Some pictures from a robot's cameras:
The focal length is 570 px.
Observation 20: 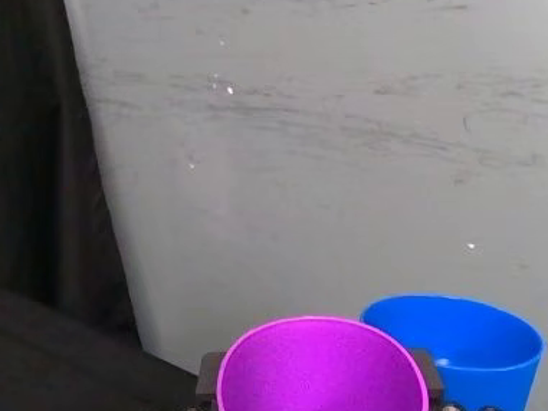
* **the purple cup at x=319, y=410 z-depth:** 17.2 centimeters
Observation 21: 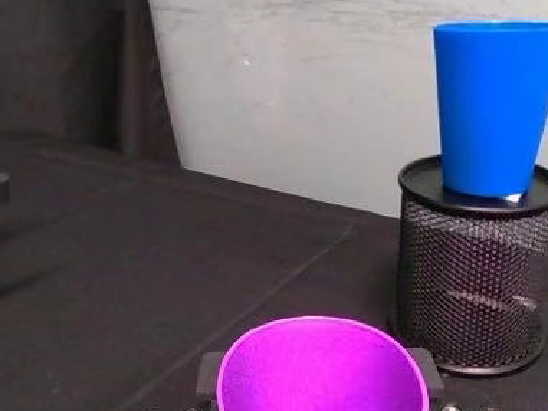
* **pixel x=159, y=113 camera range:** 98.4 centimeters
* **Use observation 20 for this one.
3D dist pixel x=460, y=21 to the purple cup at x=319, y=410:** 44.9 centimeters
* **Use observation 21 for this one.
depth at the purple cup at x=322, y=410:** 17.2 centimeters
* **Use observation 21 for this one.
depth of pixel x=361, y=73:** 77.8 centimeters
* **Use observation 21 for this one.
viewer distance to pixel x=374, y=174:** 82.1 centimeters
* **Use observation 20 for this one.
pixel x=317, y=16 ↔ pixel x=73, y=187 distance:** 48.9 centimeters
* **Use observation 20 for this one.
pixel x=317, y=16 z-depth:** 61.2 centimeters
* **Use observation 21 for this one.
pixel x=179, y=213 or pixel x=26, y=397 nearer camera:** pixel x=26, y=397
